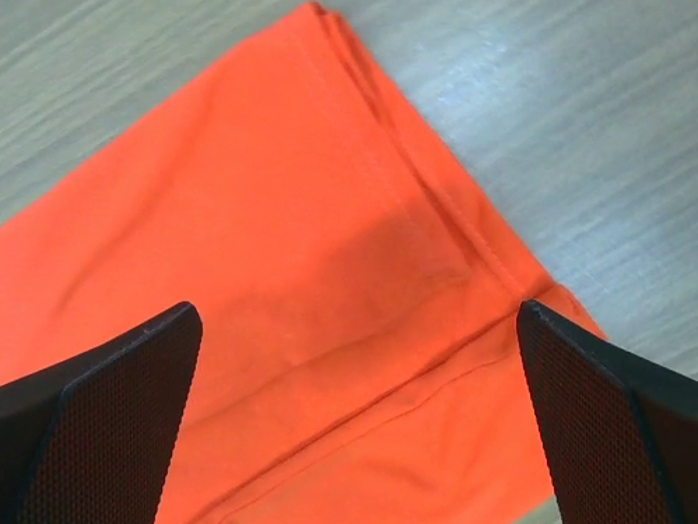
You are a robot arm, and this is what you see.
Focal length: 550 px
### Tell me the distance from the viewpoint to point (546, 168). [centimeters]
22.3 centimeters.

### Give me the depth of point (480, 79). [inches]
8.7 inches.

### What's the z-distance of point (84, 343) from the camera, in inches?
9.9 inches.

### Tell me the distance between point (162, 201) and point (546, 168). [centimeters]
16.3 centimeters.

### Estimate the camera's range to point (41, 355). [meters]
0.254 meters.

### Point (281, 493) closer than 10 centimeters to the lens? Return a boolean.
False

